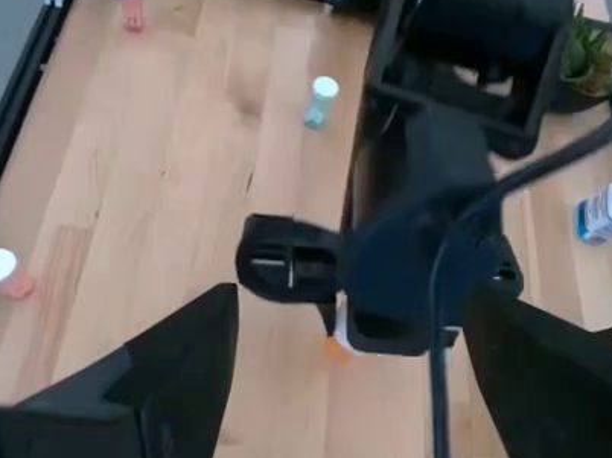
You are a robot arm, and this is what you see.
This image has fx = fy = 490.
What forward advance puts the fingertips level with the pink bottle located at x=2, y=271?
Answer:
9.5 inches
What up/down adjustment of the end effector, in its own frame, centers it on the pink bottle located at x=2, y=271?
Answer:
4.3 inches down
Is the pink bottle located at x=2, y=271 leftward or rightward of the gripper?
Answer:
left
